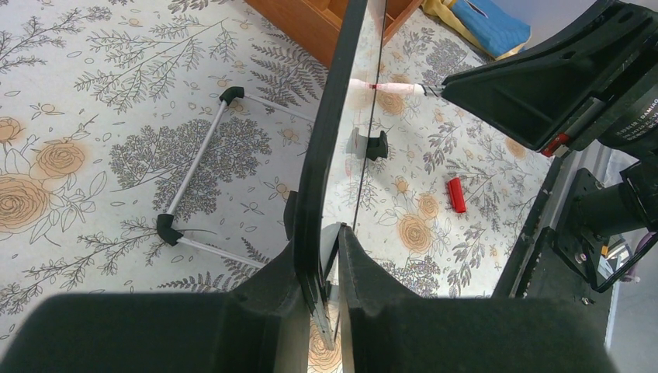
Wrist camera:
the small red cap near (455, 192) lateral side: Right
the small red cap near (455, 192) distance along gripper axis: 163 mm
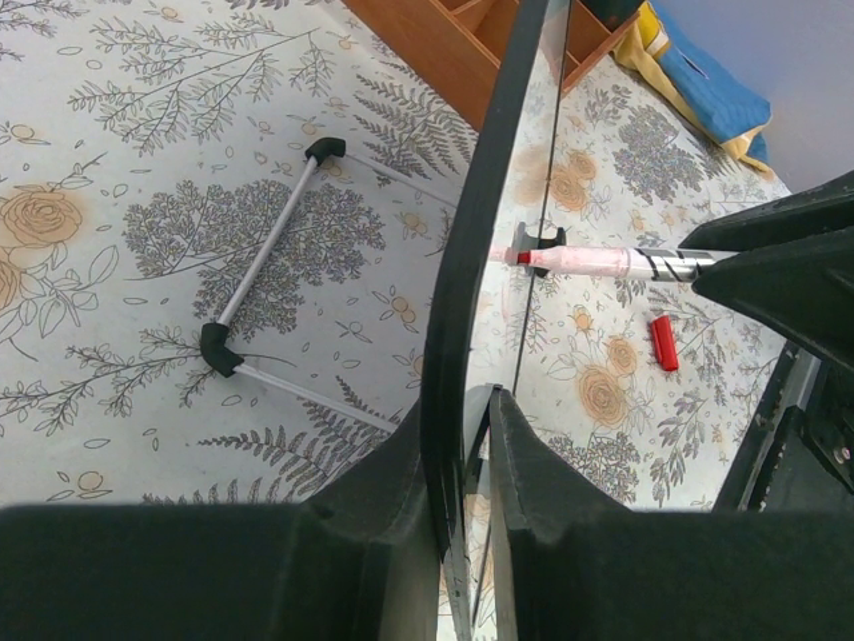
the red marker cap near (659, 326) lateral side: Right
the red marker cap near (659, 326) distance along gripper axis: 190 mm
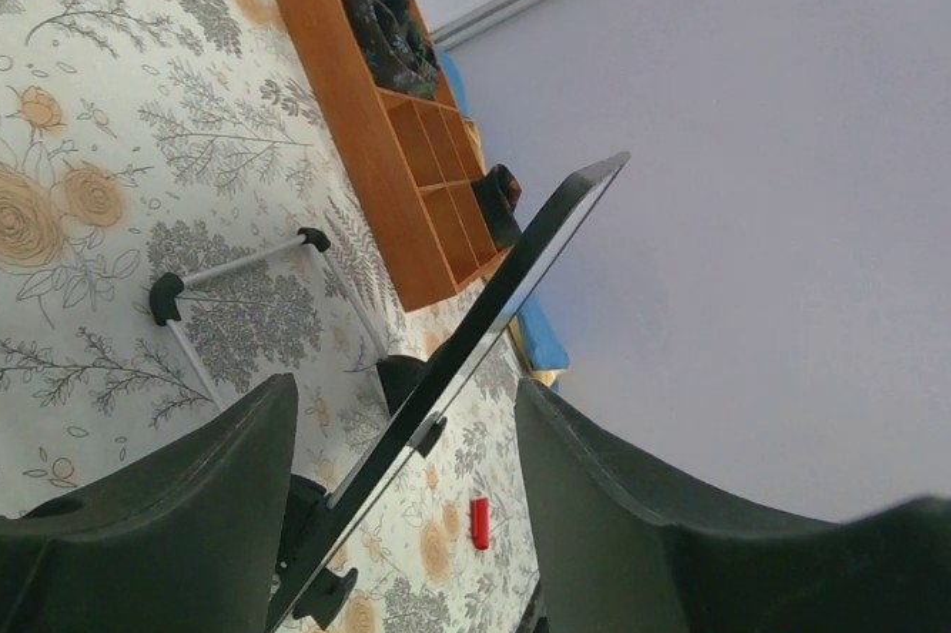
the red marker near (479, 505) lateral side: Right
the red marker near (479, 505) distance along gripper axis: 118 mm
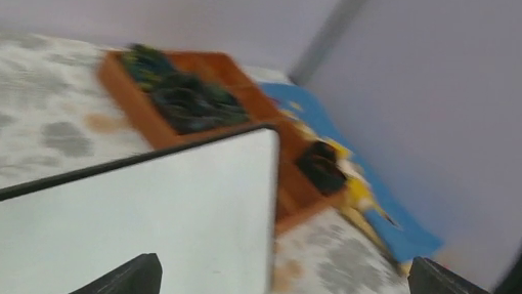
the whiteboard near (20, 242) lateral side: Left
the whiteboard near (20, 242) distance along gripper axis: 63 mm
